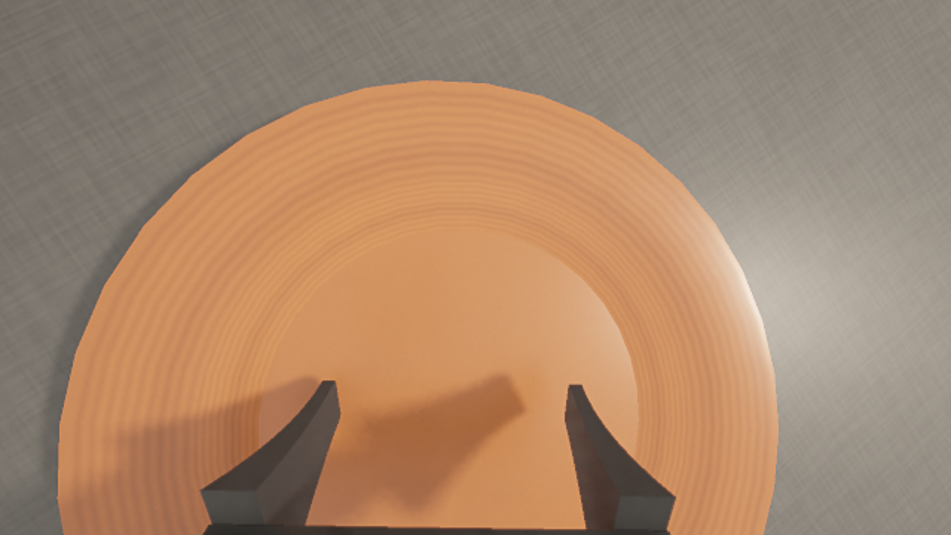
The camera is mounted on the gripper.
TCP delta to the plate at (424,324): left: 1.1 centimeters, up: 1.8 centimeters and forward: 2.0 centimeters
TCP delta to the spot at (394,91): left: 2.1 centimeters, up: 9.9 centimeters and forward: 4.7 centimeters
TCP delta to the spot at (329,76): left: 4.9 centimeters, up: 10.4 centimeters and forward: 6.2 centimeters
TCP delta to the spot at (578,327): right: 4.9 centimeters, up: 1.2 centimeters and forward: 2.9 centimeters
